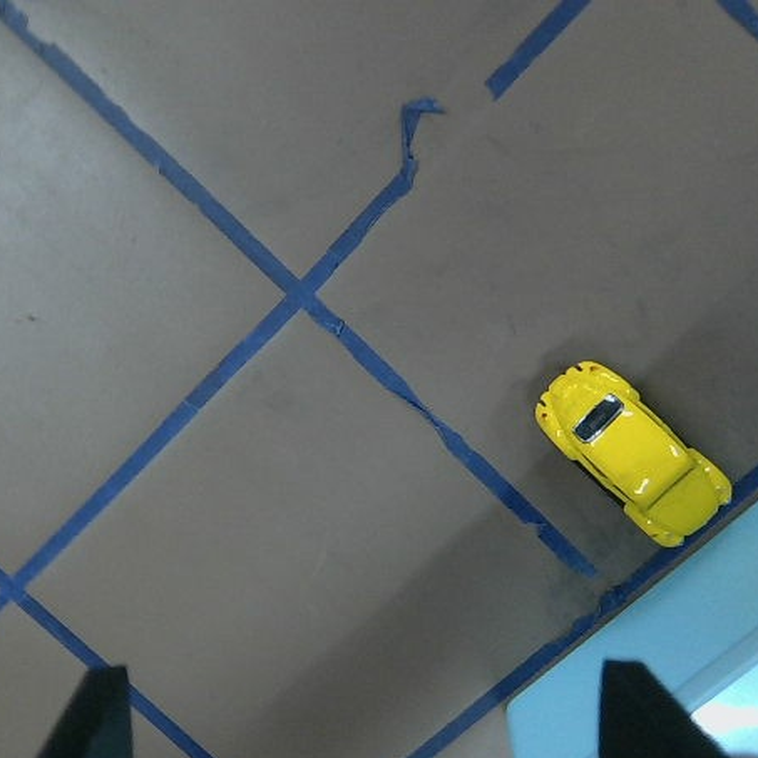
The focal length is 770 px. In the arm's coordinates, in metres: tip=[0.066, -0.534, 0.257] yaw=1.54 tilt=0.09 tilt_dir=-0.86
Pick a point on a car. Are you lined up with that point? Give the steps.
Car: at (591, 414)
Spot straight below the gripper: (359, 435)
Error right in the image ≈ 0.113 m
Error up in the image ≈ 0.017 m
Image right, in the arm's axes = (cos(yaw), sin(yaw)) = (cos(1.54), sin(1.54)) = (0.031, 1.000)
Image up, in the arm's axes = (-sin(yaw), cos(yaw)) = (-1.000, 0.031)
Move = error right * image right + error up * image up = 0.113 * (0.031, 1.000) + 0.017 * (-1.000, 0.031) = (-0.013, 0.114) m
Goal = tip + move = (0.066, -0.534) + (-0.013, 0.114) = (0.053, -0.420) m
Length of the move = sqrt((-0.013)^2 + 0.114^2) = 0.115 m
Lined up (within 0.02 m)? 0.115 >= 0.02, so no
